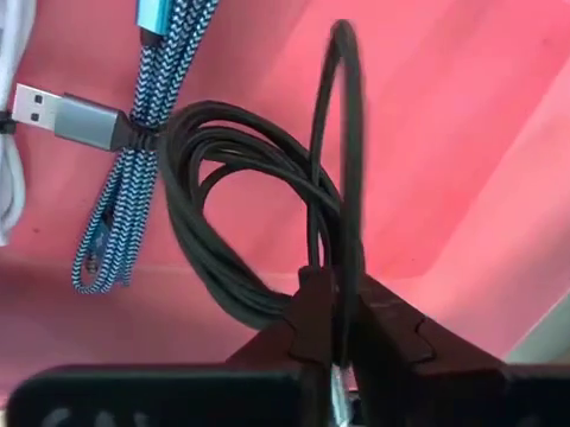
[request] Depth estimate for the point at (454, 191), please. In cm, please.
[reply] 20.6 centimetres
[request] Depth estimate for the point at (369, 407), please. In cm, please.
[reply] 7.7 centimetres
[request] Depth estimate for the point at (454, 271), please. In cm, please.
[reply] 22.2 centimetres
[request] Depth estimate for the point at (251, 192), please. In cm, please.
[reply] 18.1 centimetres
